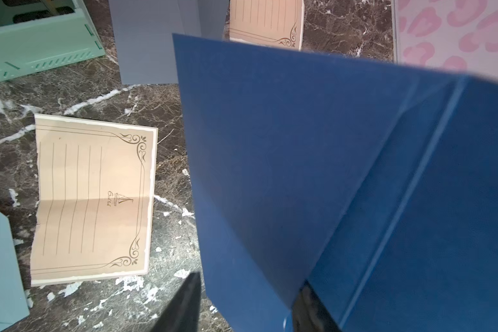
Along where the gripper points, the separation between its tips and the paper seen at (96, 158) is 18.3 cm.
Relative to the jaws, the side-to-side position of the paper seen at (96, 158) is 18.7 cm to the left.
Taken left-right from the claw, the grey envelope seen at (163, 3) is located 10.7 cm to the left.
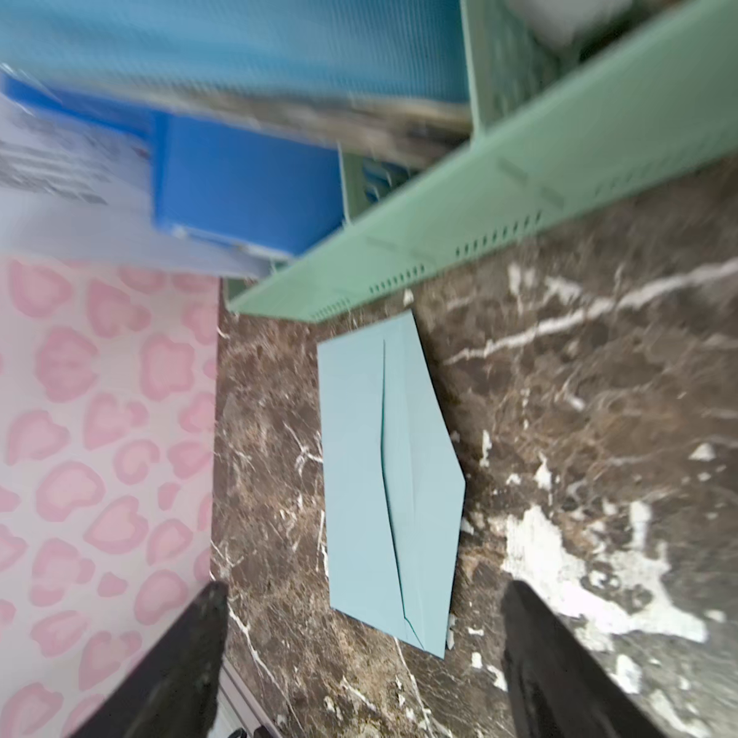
Along where the gripper points, the separation between its tips and the envelope is 18.5 cm.
Relative to the jaws, the side-to-side position of the envelope is 2.2 cm to the right.
Taken left-right from the claw, the green file organizer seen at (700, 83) is located 10.7 cm to the right.
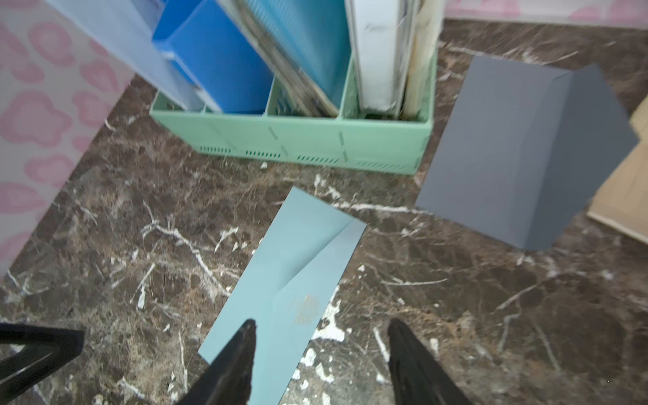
Along where the gripper points, the separation between its tips and the green file organizer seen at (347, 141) is 18.2 cm.
Relative to the jaws, the side-to-side position of the grey envelope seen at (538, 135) is 24.7 cm to the right.
Taken left-right from the claw, the green file organizer is located 2.6 cm to the right.
